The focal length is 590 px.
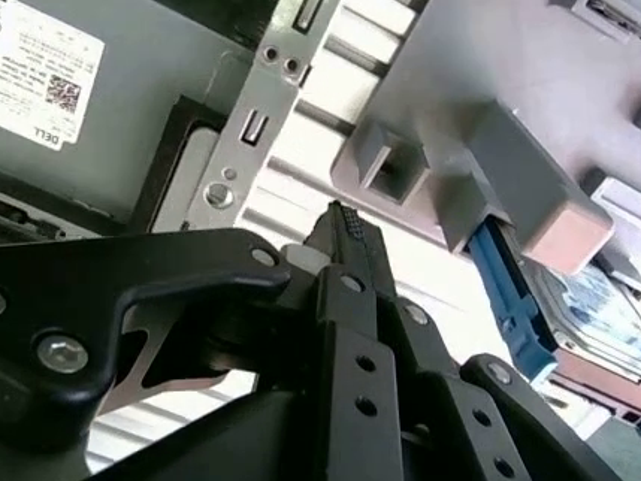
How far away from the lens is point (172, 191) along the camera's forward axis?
0.199m

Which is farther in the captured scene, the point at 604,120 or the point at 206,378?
the point at 604,120

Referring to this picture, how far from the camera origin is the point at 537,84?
34.3cm

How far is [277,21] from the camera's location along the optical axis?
17.3 cm

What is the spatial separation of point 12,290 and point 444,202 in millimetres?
324

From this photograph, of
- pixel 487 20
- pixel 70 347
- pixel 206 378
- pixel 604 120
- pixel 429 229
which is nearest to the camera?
pixel 70 347

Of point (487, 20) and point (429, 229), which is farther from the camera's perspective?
point (429, 229)

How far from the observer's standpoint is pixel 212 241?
0.114 meters

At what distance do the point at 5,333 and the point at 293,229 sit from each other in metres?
0.325

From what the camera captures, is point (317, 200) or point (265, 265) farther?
point (317, 200)

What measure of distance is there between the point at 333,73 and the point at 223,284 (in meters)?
0.266

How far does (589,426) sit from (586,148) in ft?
0.812

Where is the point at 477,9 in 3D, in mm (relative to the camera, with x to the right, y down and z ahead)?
(84, -123, 326)

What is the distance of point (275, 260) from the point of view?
12.0 centimetres

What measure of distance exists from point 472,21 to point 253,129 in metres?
0.194

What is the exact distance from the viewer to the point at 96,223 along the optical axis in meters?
0.211

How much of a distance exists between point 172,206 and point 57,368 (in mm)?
134

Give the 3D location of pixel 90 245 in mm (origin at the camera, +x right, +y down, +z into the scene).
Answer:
(-38, 1, 97)

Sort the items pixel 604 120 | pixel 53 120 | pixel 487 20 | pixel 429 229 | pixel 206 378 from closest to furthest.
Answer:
pixel 206 378
pixel 53 120
pixel 487 20
pixel 604 120
pixel 429 229

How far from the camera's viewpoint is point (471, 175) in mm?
368

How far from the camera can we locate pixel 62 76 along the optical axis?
0.193 meters

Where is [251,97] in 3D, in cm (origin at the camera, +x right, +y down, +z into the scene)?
(-2.1, -4.3, 18.3)

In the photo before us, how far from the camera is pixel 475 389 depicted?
0.341 ft
